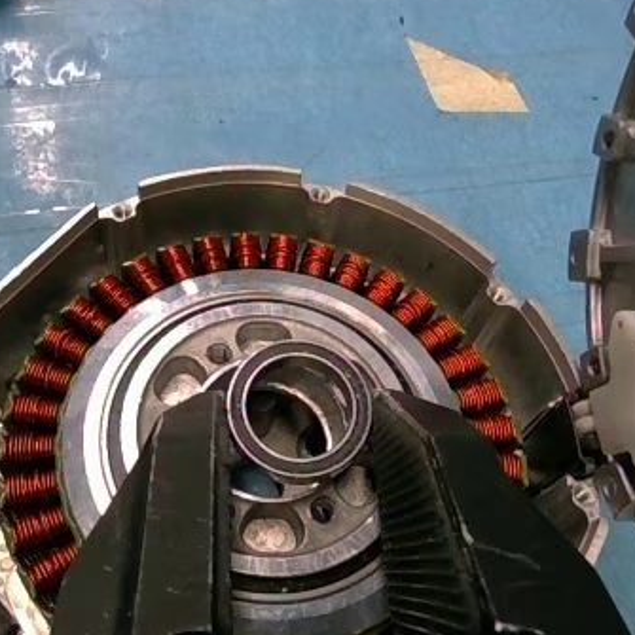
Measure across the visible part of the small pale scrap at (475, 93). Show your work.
True span: about 2.9 cm
Edges: (422, 73), (526, 112)
Span in the image = sqrt((526 - 422)^2 + (112 - 73)^2) = 111 px
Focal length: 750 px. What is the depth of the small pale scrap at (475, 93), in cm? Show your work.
Distance = focal length * true span / span in the image = 750 * 2.9 / 111 = 19.6 cm
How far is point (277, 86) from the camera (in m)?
0.189
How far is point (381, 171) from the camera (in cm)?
17.7
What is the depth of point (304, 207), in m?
0.122
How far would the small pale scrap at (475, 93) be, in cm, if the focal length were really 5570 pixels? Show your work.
Distance = focal length * true span / span in the image = 5570 * 2.9 / 111 = 145.5 cm
